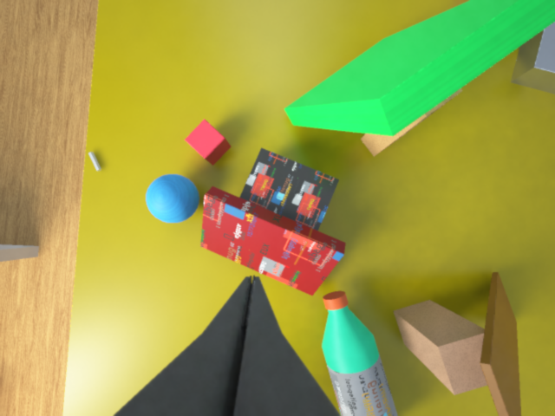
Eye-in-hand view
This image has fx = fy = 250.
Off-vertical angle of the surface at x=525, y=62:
0°
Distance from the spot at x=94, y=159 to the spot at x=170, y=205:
0.175 metres
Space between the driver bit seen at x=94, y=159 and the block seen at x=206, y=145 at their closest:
0.146 metres
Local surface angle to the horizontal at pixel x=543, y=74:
89°
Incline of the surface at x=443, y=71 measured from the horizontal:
29°
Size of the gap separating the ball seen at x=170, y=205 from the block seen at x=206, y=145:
0.036 metres
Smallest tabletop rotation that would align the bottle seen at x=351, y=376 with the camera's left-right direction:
74°
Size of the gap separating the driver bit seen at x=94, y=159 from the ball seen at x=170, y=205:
0.107 metres
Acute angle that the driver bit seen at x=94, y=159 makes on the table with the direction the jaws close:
62°
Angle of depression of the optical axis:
86°
